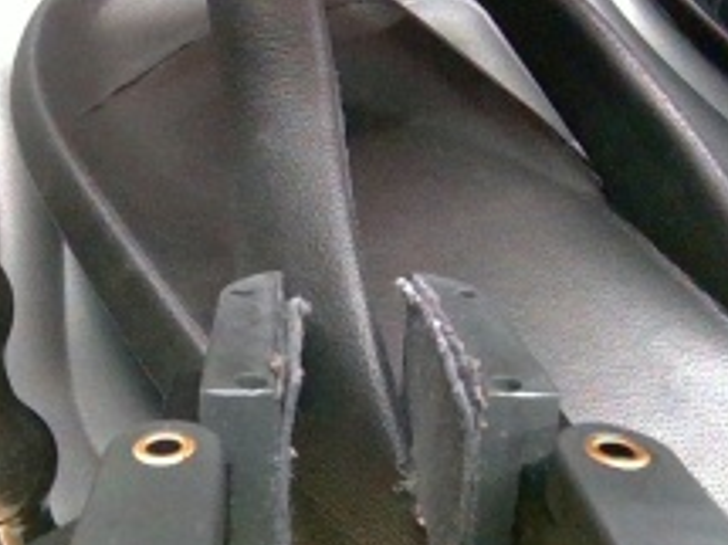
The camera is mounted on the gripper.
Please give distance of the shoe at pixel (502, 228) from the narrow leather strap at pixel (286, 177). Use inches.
3.4 inches
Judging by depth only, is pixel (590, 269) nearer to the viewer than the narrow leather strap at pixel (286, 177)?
no
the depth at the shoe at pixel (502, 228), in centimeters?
21.2 centimeters
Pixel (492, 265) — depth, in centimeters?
20.2 centimeters
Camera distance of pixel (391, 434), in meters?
0.107 meters
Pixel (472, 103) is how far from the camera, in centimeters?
24.3 centimeters
